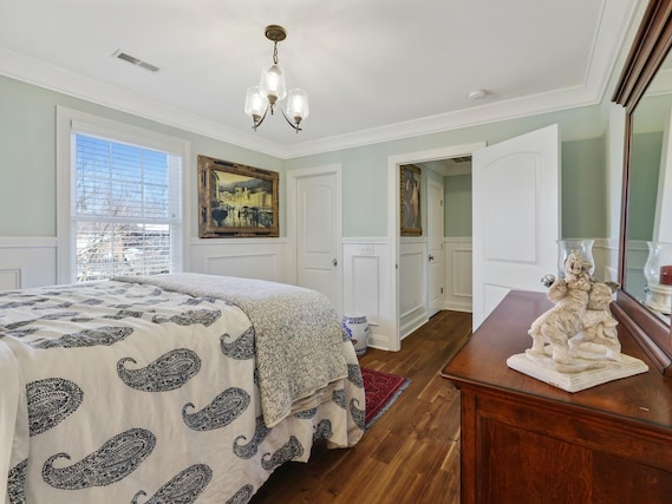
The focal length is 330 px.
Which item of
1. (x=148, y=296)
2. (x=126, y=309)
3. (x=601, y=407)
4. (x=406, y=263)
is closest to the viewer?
(x=601, y=407)

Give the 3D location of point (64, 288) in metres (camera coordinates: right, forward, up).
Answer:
(-1.52, 1.86, -0.20)

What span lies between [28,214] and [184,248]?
1.09 m

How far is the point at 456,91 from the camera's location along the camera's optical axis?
2.60 m

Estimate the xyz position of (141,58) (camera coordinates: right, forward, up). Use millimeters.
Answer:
(-1259, 2149, 1254)

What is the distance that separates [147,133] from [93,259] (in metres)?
1.11

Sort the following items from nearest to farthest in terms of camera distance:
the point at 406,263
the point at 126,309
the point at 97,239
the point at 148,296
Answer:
the point at 126,309
the point at 148,296
the point at 97,239
the point at 406,263

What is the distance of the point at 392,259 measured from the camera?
348cm

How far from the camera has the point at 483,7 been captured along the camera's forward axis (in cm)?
167

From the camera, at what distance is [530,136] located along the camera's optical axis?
96.3 inches

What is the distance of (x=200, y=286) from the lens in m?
1.81

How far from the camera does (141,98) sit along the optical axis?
2.71 meters

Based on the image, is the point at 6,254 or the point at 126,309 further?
the point at 6,254

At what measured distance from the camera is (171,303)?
150 cm

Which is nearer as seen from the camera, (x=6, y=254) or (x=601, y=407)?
(x=601, y=407)

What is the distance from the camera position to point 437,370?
2960 mm

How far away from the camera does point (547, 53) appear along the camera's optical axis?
2.07 meters

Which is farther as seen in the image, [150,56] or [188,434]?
[150,56]

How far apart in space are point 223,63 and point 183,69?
0.32 m

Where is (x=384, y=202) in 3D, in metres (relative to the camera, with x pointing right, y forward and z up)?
(0.52, 3.51, 0.53)

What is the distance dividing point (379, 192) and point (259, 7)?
2.14 metres

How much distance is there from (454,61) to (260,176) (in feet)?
7.82

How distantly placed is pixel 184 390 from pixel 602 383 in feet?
3.99
